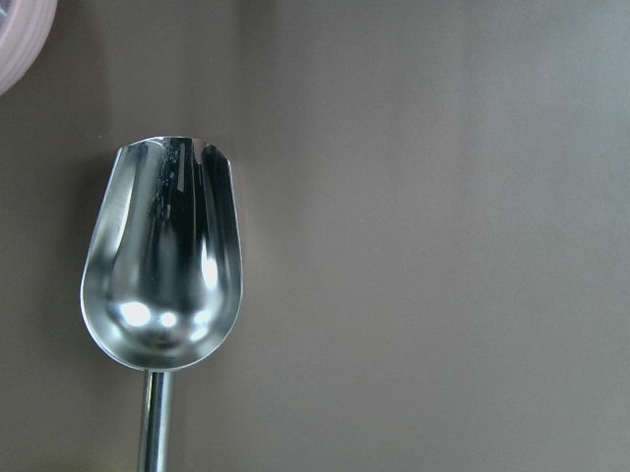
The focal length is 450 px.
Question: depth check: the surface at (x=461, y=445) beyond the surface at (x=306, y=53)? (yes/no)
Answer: yes

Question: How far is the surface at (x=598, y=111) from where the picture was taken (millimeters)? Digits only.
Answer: 329

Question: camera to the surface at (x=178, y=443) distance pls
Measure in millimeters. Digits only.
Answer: 344

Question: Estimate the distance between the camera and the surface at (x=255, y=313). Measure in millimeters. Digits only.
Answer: 333

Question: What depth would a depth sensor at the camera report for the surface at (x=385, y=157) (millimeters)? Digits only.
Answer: 322

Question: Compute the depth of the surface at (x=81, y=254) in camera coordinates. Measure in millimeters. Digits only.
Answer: 315

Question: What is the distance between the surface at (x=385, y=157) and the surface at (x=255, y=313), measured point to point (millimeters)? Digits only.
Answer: 146

